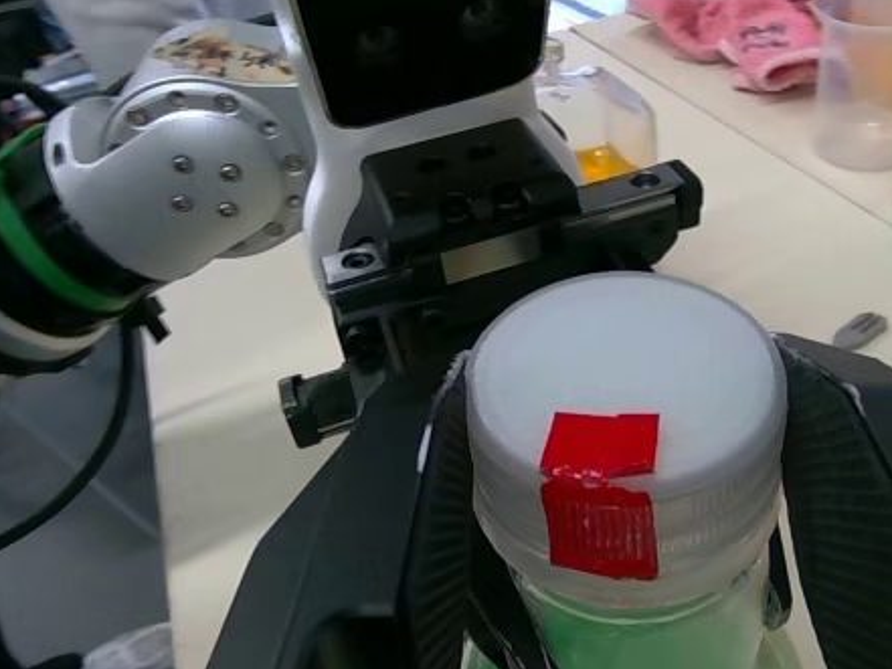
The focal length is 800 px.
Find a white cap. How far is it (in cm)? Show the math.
Position in the image: (609, 342)
Endpoints: (626, 273), (626, 607)
Apparent size = 607 - 273 = 334 px
True size ≈ 4.0 cm
Distance from the camera = focal length * true size / apparent size = 800 * 4.0 / 334 = 9.6 cm
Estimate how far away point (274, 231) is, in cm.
24.5
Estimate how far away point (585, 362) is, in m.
0.090
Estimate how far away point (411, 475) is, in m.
0.069
